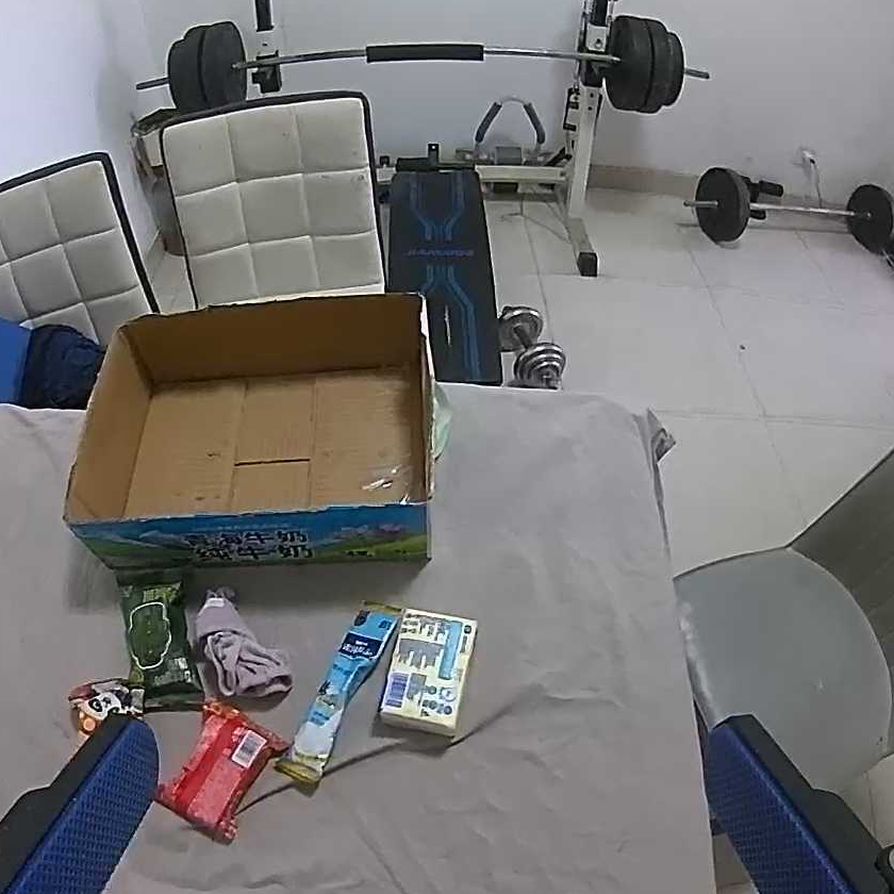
hey which is further back, the grey cloth at 500,874 or the blue sachet at 343,690
blue sachet
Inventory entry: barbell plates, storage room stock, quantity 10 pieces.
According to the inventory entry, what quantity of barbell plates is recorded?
The inventory entry records a quantity of 10 pieces.
How far from the camera would you say the barbell rack at 425,53 is? Report lengths in centimetres.
150
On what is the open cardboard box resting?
The open cardboard box is resting on a table covered with a greyish cloth.
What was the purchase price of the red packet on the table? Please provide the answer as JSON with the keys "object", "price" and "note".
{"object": "red packet", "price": null, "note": "The purchase price cannot be determined from the photo."}
To grasp the pale box at 428,672, what opening width is needed? Report lengths in centimetres.
6
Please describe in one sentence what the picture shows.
The picture shows a cloth-covered table bearing an open cardboard box, several packets, a small carton and a crumpled piece of fabric, with chairs and weightlifting equipment in the room behind it.
